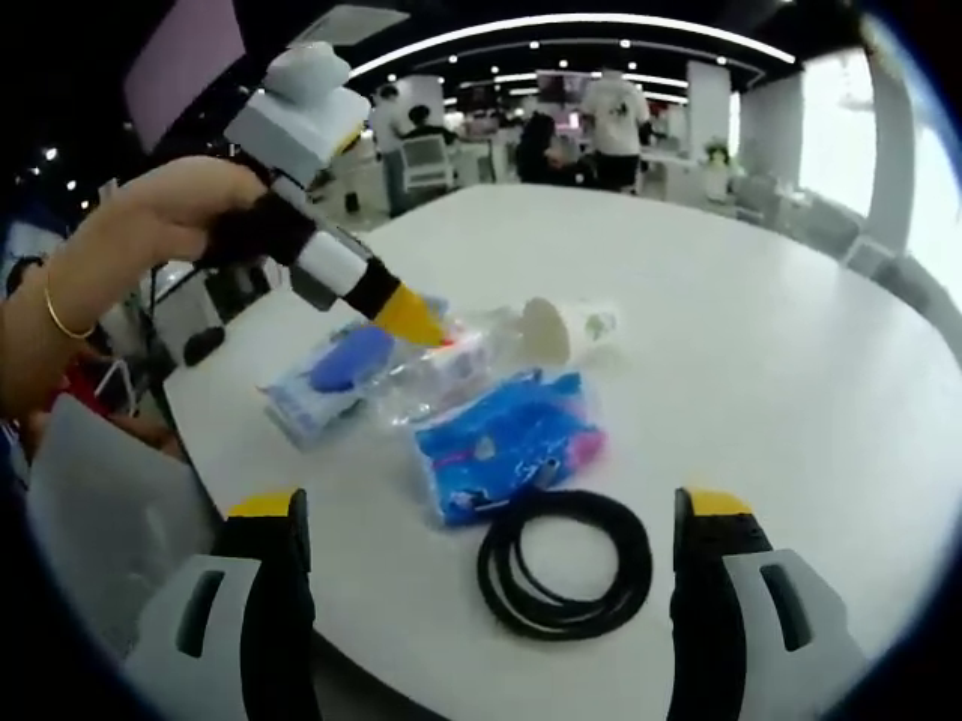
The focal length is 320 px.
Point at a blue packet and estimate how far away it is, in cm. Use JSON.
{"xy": [486, 451], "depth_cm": 21.3}
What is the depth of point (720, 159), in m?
1.870
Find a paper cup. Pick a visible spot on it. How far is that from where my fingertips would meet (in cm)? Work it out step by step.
Where the fingertips would meet: at (513, 484), depth ≈ 12.8 cm
Paper cup: at (562, 331), depth ≈ 25.2 cm
Forward = object depth − fingertip depth = 25.2 − 12.8 = 12.4 cm
Right of the fingertips ≈ 5.0 cm
Down from the fingertips ≈ -7.4 cm
Distance = √(forward² + right² + down²) = √(12.4² + 5.0² + (-7.4)²) = 15.3 cm
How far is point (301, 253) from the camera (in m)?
0.123
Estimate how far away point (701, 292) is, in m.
0.384
